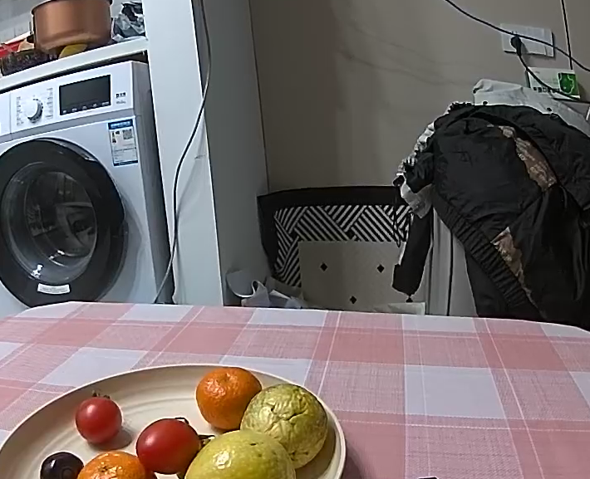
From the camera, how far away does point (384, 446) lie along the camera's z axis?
11.38 inches

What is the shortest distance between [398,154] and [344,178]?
0.194 meters

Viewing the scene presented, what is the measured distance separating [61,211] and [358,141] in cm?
95.1

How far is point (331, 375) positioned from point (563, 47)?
153.7 cm

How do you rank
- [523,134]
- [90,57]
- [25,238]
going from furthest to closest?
[25,238] > [90,57] > [523,134]

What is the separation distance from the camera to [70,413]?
299mm

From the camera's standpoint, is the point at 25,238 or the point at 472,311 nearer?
the point at 472,311

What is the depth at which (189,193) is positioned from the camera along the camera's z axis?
1200mm

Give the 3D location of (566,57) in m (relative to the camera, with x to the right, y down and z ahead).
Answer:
(0.894, -0.620, 1.415)

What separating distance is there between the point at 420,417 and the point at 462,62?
56.73 inches

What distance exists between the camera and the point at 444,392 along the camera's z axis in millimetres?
351

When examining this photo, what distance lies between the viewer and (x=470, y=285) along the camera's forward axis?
856mm

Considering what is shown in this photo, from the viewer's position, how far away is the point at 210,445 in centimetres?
21.5

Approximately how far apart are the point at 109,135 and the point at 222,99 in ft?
1.009

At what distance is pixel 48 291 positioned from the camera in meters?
1.224

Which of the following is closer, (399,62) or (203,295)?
(203,295)

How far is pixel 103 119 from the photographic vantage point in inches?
45.13

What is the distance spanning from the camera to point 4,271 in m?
1.254

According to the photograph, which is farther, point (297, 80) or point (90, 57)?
point (297, 80)

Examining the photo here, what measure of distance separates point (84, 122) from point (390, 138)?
0.923 m

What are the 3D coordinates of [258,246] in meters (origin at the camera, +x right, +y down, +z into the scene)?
(-0.113, 0.023, 1.562)

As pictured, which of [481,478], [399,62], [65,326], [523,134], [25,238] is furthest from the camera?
[399,62]

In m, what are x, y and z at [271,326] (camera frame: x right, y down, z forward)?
(-0.022, 0.083, 0.483)
